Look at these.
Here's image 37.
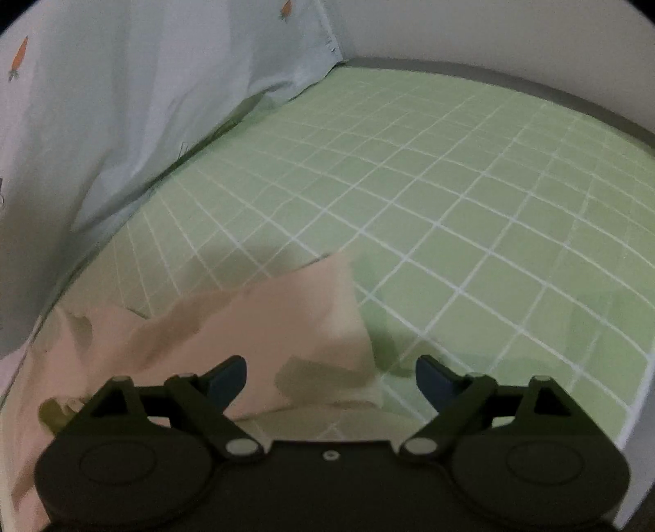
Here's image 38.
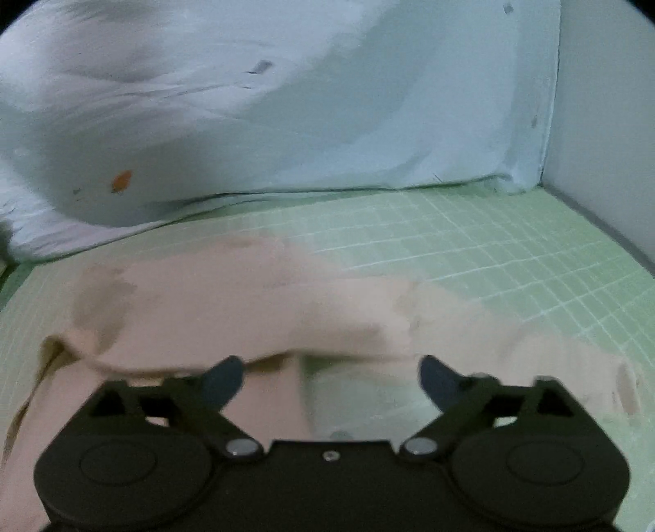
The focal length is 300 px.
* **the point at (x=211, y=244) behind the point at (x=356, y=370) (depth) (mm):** 169
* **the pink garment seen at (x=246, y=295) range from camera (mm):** 331
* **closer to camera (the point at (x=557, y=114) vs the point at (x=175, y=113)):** point at (x=175, y=113)
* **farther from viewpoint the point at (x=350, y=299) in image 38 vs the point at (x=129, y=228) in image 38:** point at (x=129, y=228) in image 38
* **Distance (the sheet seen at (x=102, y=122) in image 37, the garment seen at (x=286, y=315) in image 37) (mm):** 421
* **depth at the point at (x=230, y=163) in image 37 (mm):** 366
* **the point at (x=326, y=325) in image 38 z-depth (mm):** 293
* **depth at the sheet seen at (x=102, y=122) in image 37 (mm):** 309
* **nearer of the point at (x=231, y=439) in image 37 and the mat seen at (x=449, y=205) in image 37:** point at (x=231, y=439) in image 37
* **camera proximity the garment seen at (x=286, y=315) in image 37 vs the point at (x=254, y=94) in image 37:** garment seen at (x=286, y=315) in image 37
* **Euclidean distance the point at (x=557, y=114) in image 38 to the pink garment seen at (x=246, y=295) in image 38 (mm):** 797
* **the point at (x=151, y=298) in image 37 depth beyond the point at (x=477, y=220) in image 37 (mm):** 62
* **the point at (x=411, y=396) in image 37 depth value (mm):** 151
